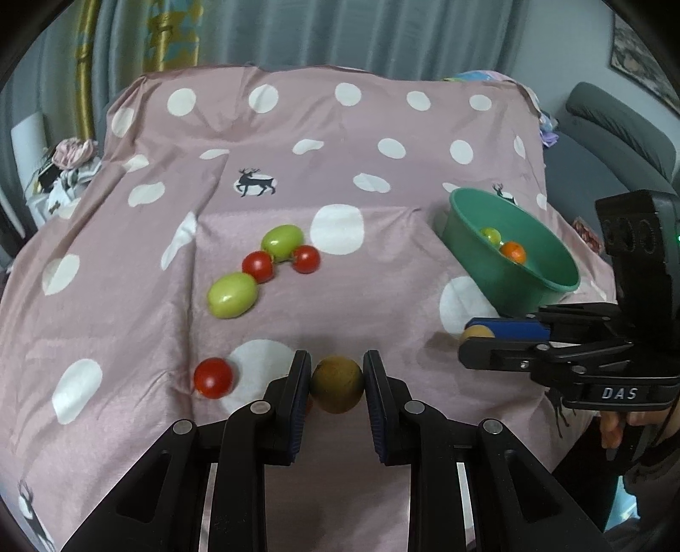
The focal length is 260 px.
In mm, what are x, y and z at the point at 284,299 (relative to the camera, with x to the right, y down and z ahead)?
(-49, 9, 240)

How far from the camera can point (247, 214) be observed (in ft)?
0.898

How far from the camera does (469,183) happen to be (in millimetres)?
552

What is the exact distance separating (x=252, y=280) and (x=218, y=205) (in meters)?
0.161

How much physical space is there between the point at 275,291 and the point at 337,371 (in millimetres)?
152

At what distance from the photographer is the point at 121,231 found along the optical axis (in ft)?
0.848

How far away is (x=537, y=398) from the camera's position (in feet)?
0.515

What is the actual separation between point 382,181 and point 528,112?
593 mm

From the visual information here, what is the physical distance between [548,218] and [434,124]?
430mm

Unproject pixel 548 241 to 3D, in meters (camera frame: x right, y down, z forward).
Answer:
(0.322, -0.074, 0.299)

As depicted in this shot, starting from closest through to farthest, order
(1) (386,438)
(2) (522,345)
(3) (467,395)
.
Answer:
(1) (386,438) < (2) (522,345) < (3) (467,395)

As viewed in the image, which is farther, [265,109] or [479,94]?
[479,94]

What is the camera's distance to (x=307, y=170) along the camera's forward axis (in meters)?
0.427

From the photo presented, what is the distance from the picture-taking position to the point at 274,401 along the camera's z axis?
0.284ft

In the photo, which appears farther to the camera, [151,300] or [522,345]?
[151,300]

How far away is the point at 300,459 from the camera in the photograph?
145 mm

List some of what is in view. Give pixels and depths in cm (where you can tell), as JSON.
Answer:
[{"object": "bowl", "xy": [531, 272], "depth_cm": 19.7}, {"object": "grey sofa", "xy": [625, 128]}, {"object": "pink dotted cloth", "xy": [383, 297], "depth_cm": 25.6}, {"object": "brown round fruit", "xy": [336, 384], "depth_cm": 10.4}]

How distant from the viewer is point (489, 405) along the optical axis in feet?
0.566
